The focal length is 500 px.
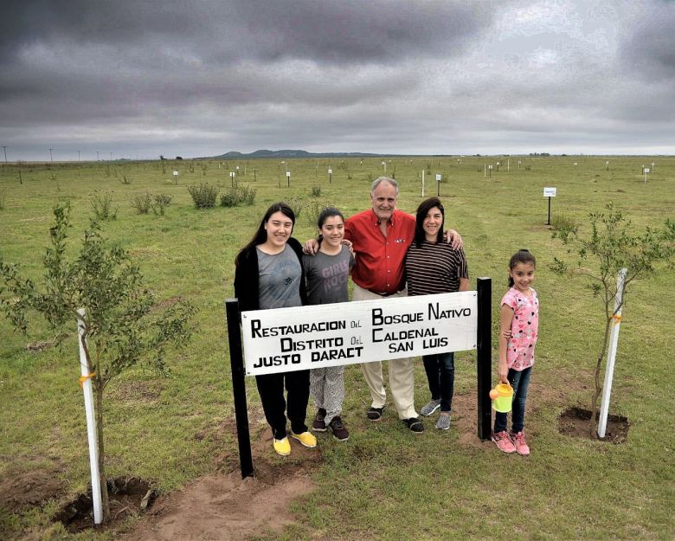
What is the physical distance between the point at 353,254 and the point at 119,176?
1769 inches

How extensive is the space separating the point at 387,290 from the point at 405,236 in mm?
484

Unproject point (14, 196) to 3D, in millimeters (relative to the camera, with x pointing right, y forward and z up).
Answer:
(-16553, 25562, 3812)

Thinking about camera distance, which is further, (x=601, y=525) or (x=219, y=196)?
(x=219, y=196)

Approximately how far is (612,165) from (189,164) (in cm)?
5514

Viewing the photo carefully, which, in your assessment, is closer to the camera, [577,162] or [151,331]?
[151,331]

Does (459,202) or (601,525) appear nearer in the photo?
(601,525)

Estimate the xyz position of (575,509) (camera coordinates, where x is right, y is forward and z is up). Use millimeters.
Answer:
(1711, 3596, -1721)

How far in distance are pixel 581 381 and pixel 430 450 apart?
2.40 metres

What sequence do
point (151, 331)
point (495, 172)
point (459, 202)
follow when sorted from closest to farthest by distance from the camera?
point (151, 331) < point (459, 202) < point (495, 172)

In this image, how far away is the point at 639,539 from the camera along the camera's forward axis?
3.31 m

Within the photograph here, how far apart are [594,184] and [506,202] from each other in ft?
40.2

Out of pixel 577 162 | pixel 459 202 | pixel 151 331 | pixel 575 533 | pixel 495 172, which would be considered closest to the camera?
pixel 575 533

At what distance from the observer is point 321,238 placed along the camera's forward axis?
4164 mm

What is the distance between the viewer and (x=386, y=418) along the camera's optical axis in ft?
16.1

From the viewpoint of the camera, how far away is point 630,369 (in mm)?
5949

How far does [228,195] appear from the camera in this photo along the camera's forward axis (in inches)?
809

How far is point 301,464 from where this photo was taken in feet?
13.8

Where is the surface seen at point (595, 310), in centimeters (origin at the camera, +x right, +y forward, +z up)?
(420, 811, -65)

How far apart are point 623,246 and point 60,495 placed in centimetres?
510

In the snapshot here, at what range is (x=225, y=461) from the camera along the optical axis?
4254 mm

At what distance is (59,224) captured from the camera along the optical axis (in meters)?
3.12

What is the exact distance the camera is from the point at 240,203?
67.2 ft
